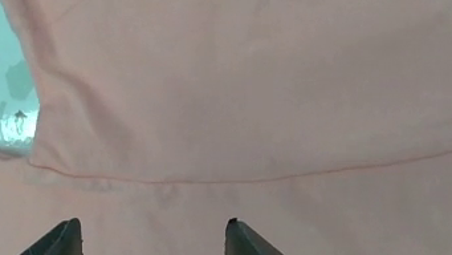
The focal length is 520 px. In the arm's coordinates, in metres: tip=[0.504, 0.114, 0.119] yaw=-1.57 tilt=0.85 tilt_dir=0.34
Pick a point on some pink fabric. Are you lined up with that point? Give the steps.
Pink fabric: pixel (249, 52)
Going straight down, the gripper lands at: (231, 189)
Offset right in the picture: about 0.009 m
Offset up in the picture: about 0.062 m
Picture right, in the arm's axes = (cos(yaw), sin(yaw)) = (cos(-1.57), sin(-1.57)) = (0.001, -1.000)
Picture up, in the arm's axes = (-sin(yaw), cos(yaw)) = (1.000, 0.001)
Move = offset right * picture right + offset up * picture up = 0.009 * (0.001, -1.000) + 0.062 * (1.000, 0.001) = (0.062, -0.009) m
Target = tip + move = (0.504, 0.114) + (0.062, -0.009) = (0.566, 0.105) m
Length of the move = sqrt(0.062^2 + (-0.009)^2) = 0.063 m
Lined up (within 0.02 m)? 0.063 >= 0.02, so no
